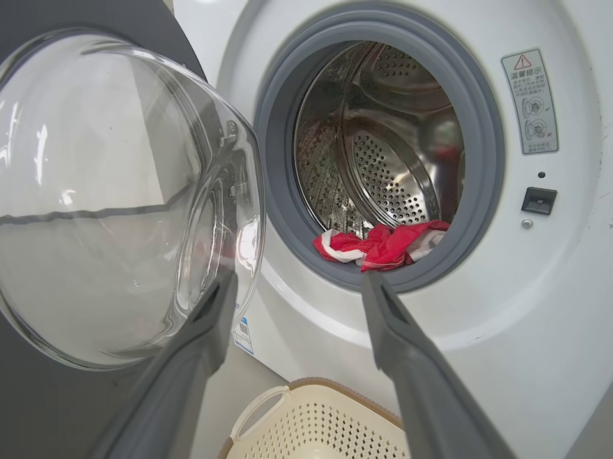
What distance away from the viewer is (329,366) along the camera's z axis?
0.527 metres

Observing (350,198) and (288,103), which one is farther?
(350,198)

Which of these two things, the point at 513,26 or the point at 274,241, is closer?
the point at 513,26

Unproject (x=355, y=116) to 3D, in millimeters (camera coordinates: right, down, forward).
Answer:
(118, -273, 790)

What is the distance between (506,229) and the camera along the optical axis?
30.8cm

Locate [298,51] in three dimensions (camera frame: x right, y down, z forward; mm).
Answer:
(-11, -212, 388)

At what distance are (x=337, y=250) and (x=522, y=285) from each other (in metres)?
0.255

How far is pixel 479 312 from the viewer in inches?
13.66

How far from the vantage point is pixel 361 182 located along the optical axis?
33.18 inches

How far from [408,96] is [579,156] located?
0.489 m

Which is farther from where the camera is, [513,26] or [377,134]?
[377,134]

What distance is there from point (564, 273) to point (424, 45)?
0.238m

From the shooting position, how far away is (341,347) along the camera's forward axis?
1.596 feet

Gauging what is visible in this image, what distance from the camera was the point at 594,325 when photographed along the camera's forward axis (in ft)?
0.877

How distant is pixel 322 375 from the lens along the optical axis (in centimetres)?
55.1

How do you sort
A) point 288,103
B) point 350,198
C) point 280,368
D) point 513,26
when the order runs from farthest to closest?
point 350,198 → point 280,368 → point 288,103 → point 513,26

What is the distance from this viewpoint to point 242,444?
0.424m

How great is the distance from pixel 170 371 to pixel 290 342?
0.548 meters

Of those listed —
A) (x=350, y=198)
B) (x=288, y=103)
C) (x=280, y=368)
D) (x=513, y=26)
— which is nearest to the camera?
(x=513, y=26)

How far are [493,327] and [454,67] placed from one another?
259mm

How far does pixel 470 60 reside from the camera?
28.6 centimetres

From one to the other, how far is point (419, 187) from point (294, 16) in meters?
0.475

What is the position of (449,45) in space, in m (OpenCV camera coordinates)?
(0.125, -0.162, 0.291)
